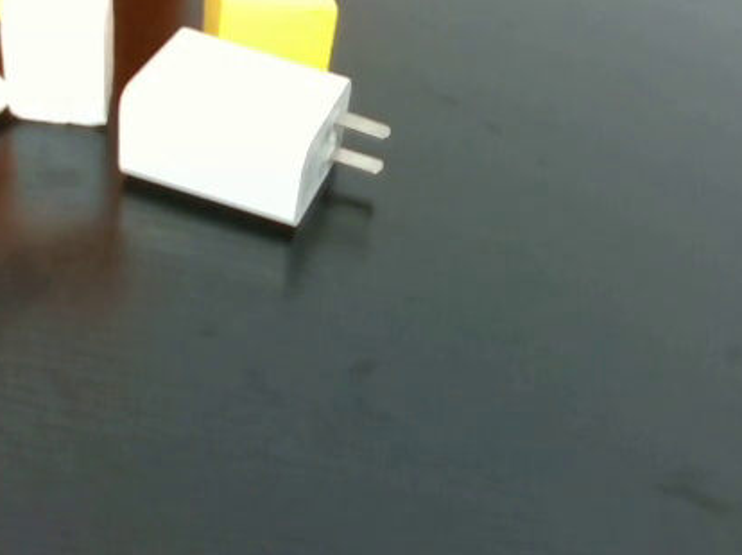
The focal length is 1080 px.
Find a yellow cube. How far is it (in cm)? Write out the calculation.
Pixel: (271, 4)
Edge pixels: (205, 1), (337, 13)
Apparent size = √((337 − 205)² + (13 − 1)²) = 133 px
Real size ≈ 4.9 cm
Distance = focal length × real size ÷ apparent size = 1080 × 4.9 ÷ 133 = 39.8 cm
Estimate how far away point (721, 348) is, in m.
0.350
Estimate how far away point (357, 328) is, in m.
0.317
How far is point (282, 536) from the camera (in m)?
0.260
